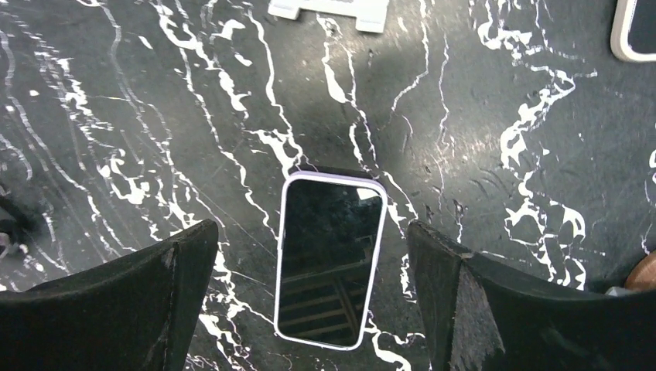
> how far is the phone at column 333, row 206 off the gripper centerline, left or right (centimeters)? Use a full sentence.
The lateral move that lines the hand up with the phone at column 333, row 206 is 1.2 centimeters right.
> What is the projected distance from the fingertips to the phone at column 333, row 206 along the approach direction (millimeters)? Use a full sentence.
The along-axis distance from the fingertips to the phone at column 333, row 206 works out to 62 millimeters.
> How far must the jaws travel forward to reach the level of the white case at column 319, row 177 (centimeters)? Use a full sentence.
For the fingertips to be even with the white case at column 319, row 177, the arm must advance 7.5 centimeters.
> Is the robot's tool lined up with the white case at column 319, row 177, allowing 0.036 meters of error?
No
